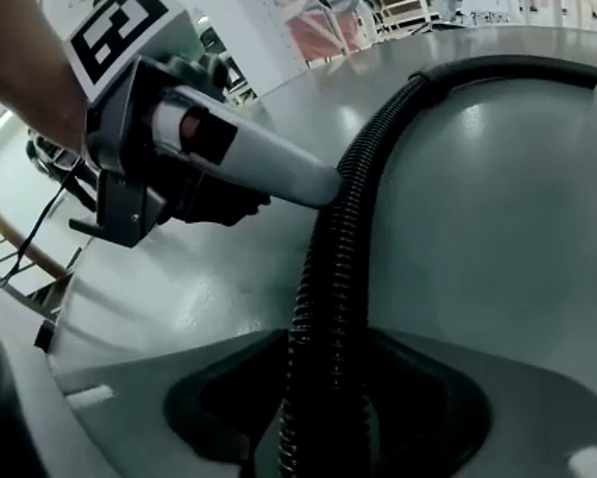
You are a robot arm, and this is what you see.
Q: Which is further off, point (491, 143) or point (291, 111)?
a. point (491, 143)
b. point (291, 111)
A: b
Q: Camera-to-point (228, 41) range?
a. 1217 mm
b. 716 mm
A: b
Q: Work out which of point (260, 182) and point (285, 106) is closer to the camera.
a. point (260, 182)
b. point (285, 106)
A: a
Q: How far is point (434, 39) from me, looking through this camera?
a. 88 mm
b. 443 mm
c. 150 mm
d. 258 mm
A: b
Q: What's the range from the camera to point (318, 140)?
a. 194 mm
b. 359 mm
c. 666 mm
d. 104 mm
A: b
